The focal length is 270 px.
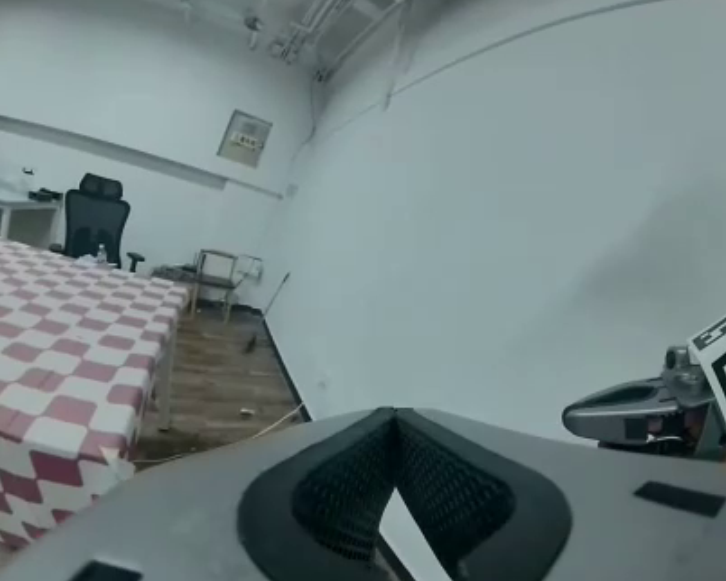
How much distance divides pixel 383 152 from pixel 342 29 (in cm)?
184.0

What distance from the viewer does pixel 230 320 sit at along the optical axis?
2790 millimetres

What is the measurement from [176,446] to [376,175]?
5.642 feet

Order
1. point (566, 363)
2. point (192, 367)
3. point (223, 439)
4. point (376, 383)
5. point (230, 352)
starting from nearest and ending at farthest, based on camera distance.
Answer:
point (566, 363)
point (376, 383)
point (223, 439)
point (192, 367)
point (230, 352)

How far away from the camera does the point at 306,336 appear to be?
182.5cm

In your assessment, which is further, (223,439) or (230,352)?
(230,352)

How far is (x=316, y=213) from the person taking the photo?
7.026 ft

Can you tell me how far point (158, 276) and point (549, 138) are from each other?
10.803ft

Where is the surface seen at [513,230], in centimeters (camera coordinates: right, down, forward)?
(43.4, -17.4, 70.8)

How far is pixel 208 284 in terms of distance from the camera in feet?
8.199

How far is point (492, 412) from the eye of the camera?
0.661 metres

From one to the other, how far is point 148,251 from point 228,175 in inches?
45.93

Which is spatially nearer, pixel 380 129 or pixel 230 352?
pixel 380 129

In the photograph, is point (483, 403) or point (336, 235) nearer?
point (483, 403)

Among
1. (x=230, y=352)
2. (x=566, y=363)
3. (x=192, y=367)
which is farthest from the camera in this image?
(x=230, y=352)

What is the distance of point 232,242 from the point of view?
2918 millimetres

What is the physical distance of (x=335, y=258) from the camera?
168.1cm

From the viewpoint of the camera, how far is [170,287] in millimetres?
1015

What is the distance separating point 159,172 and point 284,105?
5.009ft

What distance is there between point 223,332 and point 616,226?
2.787 meters

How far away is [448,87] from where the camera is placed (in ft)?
3.458

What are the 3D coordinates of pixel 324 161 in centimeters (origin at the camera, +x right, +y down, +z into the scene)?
(-36.4, -115.8, 231.0)

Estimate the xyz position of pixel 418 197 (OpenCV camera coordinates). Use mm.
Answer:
(231, -397, 1107)
